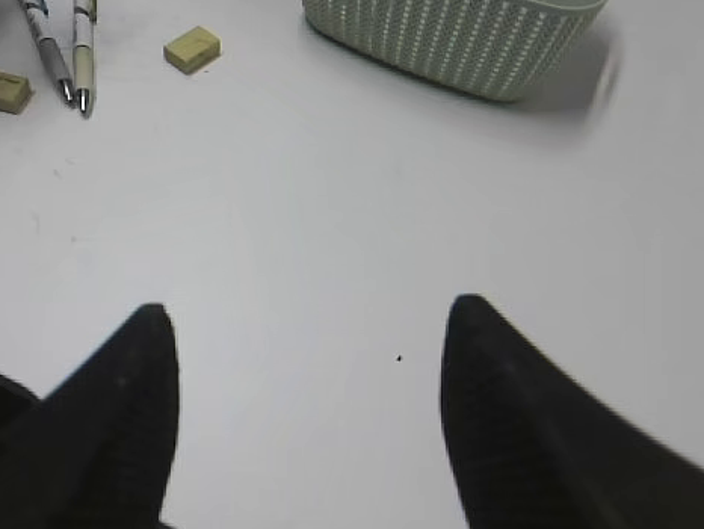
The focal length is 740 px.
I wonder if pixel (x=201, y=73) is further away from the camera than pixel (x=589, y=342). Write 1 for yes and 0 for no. 1
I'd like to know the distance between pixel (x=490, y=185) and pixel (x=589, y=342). 11.0 cm.
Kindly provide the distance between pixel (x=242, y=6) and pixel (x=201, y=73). 7.5 cm.
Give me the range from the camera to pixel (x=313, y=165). 44.1 cm.
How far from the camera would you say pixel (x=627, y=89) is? 52.1 cm.
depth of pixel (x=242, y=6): 51.4 cm.
